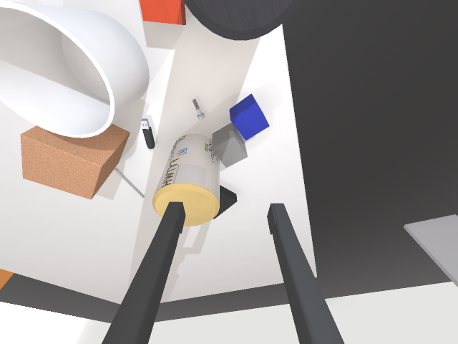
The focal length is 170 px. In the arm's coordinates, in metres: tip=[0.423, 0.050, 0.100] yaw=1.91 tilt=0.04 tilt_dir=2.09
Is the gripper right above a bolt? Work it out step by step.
Bolt: at (200, 114)
Going straight down, the gripper lands at: (223, 119)
Error right in the image ≈ -0.031 m
Error up in the image ≈ 0.010 m
Image right, in the arm's axes = (cos(yaw), sin(yaw)) = (cos(1.91), sin(1.91)) = (-0.333, 0.943)
Image up, in the arm's axes = (-sin(yaw), cos(yaw)) = (-0.943, -0.333)
Move = error right · image right + error up · image up = -0.031 · (-0.333, 0.943) + 0.010 · (-0.943, -0.333) = (0.001, -0.033) m
New position = tip + move = (0.423, 0.050) + (0.001, -0.033) = (0.424, 0.017) m
Distance to move = √(0.001² + (-0.033)²) = 0.033 m
Lined up (within 0.02 m)? 0.033 ≥ 0.02, so no
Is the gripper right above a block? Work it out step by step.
Block: at (228, 145)
Going straight down, the gripper lands at: (223, 119)
Error right in the image ≈ 0.006 m
Error up in the image ≈ -0.017 m
Image right, in the arm's axes = (cos(yaw), sin(yaw)) = (cos(1.91), sin(1.91)) = (-0.333, 0.943)
Image up, in the arm's axes = (-sin(yaw), cos(yaw)) = (-0.943, -0.333)
Move = error right · image right + error up · image up = 0.006 · (-0.333, 0.943) + (-0.017) · (-0.943, -0.333) = (0.014, 0.011) m
New position = tip + move = (0.423, 0.050) + (0.014, 0.011) = (0.437, 0.061) m
Distance to move = √(0.014² + 0.011²) = 0.018 m
Lined up (within 0.02 m)? 0.018 < 0.02, so yes
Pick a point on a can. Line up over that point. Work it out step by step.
Can: at (190, 180)
Going straight down, the gripper lands at: (223, 119)
Error right in the image ≈ -0.035 m
Error up in the image ≈ -0.022 m
Image right, in the arm's axes = (cos(yaw), sin(yaw)) = (cos(1.91), sin(1.91)) = (-0.333, 0.943)
Image up, in the arm's axes = (-sin(yaw), cos(yaw)) = (-0.943, -0.333)
Move = error right · image right + error up · image up = -0.035 · (-0.333, 0.943) + (-0.022) · (-0.943, -0.333) = (0.032, -0.026) m
New position = tip + move = (0.423, 0.050) + (0.032, -0.026) = (0.455, 0.024) m
Distance to move = √(0.032² + (-0.026)²) = 0.041 m
Lined up before moving (within 0.02 m)? 0.041 ≥ 0.02, so no
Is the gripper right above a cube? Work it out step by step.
Cube: at (248, 117)
Going straight down, the gripper lands at: (223, 119)
Error right in the image ≈ 0.029 m
Error up in the image ≈ 0.016 m
Image right, in the arm's axes = (cos(yaw), sin(yaw)) = (cos(1.91), sin(1.91)) = (-0.333, 0.943)
Image up, in the arm's axes = (-sin(yaw), cos(yaw)) = (-0.943, -0.333)
Move = error right · image right + error up · image up = 0.029 · (-0.333, 0.943) + 0.016 · (-0.943, -0.333) = (-0.025, 0.022) m
New position = tip + move = (0.423, 0.050) + (-0.025, 0.022) = (0.398, 0.072) m
Distance to move = √((-0.025)² + 0.022²) = 0.033 m
Lined up (within 0.02 m)? 0.033 ≥ 0.02, so no
